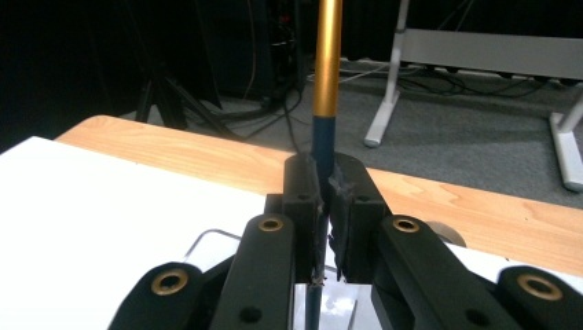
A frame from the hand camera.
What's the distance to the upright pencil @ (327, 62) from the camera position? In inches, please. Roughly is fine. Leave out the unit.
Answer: 3
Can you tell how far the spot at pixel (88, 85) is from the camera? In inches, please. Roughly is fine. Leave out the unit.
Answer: 46
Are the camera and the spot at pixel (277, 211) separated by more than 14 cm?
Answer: Nope
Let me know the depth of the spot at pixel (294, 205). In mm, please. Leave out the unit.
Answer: 73
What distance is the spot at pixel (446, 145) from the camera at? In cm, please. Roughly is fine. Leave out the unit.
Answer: 132
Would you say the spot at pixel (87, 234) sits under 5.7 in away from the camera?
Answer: Nope
